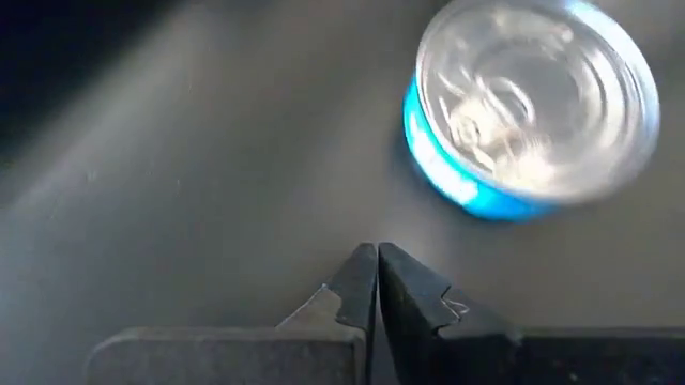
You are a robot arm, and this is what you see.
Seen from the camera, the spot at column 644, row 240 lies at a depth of 143 mm.
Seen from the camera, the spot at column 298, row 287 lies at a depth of 133 mm.
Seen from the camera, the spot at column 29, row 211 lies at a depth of 136 mm.
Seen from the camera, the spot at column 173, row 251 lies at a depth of 134 mm.
